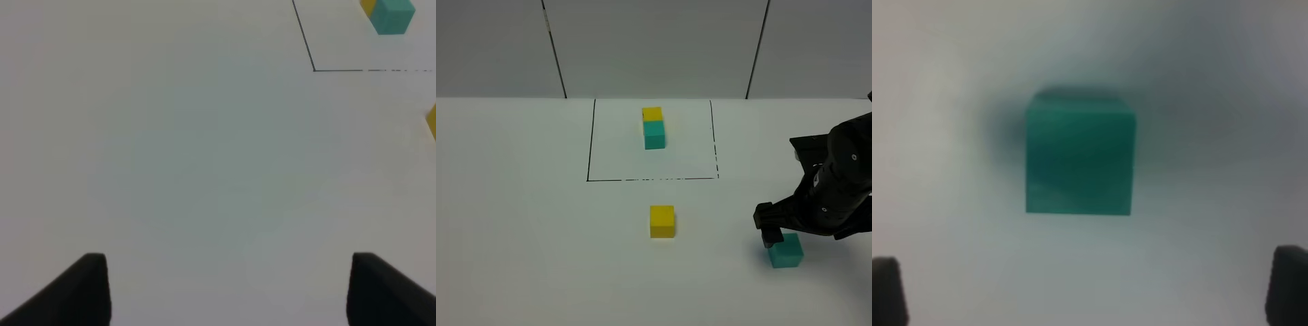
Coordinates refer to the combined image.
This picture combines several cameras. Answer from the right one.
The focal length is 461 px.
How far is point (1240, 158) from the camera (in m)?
0.214
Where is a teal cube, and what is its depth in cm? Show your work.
Pixel: (1079, 157)
Opposite edges: (1025, 149), (1135, 152)
Size in the image = √((1135 - 1025)² + (152 - 149)²) = 110 px
Actual size ≈ 4.2 cm
Distance from the camera = focal length · actual size / size in the image = 461 · 4.2 / 110 = 17.6 cm
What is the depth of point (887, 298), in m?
0.109
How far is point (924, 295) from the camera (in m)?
0.233
